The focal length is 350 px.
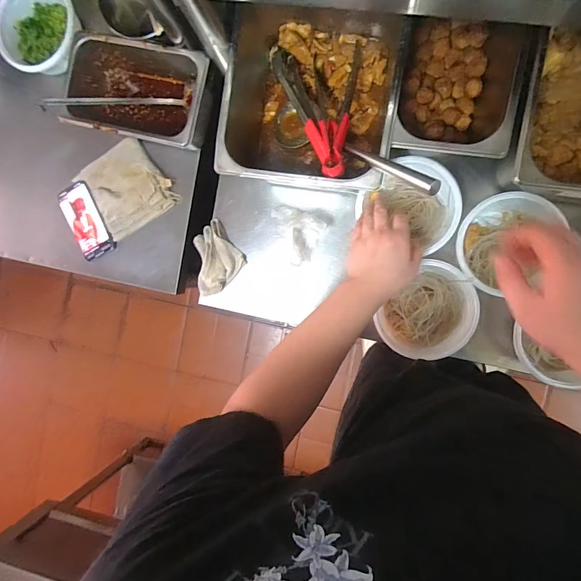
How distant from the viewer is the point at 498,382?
89.0cm

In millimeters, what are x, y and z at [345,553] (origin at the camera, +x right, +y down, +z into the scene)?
(34, 164, 215)

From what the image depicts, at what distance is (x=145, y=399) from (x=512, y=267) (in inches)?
64.44

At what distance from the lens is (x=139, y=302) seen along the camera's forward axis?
160.7 centimetres

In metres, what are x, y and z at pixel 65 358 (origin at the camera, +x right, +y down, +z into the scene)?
(-1.162, 0.349, 1.806)

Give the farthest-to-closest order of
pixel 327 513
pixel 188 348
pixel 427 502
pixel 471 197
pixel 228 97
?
pixel 188 348 > pixel 471 197 > pixel 228 97 > pixel 427 502 > pixel 327 513

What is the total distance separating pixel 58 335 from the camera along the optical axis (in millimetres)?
1762

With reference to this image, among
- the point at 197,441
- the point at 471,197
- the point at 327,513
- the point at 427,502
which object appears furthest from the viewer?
the point at 471,197

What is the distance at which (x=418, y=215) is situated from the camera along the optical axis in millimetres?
608

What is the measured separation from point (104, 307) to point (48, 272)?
0.30 metres

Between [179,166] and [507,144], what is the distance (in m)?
0.56

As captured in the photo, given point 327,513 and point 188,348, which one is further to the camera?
point 188,348

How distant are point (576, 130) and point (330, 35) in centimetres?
44.9

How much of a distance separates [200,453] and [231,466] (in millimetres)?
63

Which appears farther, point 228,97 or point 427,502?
point 228,97

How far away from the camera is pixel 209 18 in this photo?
1.605ft

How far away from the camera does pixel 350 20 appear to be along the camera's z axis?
0.61 meters

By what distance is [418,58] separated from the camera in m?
0.61

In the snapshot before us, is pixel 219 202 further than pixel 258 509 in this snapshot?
Yes

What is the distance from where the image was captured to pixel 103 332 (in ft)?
6.10

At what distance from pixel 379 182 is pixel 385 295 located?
16.9 centimetres

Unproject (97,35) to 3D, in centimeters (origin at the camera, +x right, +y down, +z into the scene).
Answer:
(-33.4, -44.4, 60.7)

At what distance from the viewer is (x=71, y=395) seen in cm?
187.6
